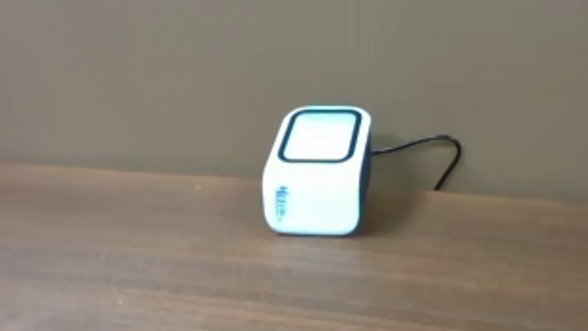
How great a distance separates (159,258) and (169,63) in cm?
25.7

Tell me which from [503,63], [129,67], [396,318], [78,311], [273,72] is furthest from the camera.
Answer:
[129,67]

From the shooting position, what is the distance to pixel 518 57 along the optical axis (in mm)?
570

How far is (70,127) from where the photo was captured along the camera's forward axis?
2.640 ft

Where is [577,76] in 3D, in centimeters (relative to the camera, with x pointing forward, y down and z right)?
(55.5, -8.5, 26.8)

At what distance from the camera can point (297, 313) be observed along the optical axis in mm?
450

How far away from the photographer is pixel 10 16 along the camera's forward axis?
77.4cm

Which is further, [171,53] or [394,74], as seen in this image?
[171,53]

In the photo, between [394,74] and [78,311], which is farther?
[394,74]

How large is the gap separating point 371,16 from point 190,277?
304 mm

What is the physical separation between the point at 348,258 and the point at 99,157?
414mm

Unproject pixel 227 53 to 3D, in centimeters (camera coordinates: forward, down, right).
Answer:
(68.7, -11.9, -6.8)

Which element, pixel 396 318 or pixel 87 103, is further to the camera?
pixel 87 103

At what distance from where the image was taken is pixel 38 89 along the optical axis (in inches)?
31.50

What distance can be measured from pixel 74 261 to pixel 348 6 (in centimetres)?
34.9

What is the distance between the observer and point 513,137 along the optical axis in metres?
0.598

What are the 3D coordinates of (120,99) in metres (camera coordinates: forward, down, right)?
(0.761, -0.076, -0.199)

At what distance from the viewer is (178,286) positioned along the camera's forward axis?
506 mm

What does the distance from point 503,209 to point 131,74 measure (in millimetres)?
445

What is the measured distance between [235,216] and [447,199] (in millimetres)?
212

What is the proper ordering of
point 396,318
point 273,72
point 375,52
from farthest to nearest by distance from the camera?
point 273,72, point 375,52, point 396,318

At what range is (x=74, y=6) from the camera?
2.418 feet

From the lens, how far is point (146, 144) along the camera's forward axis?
77.2 centimetres
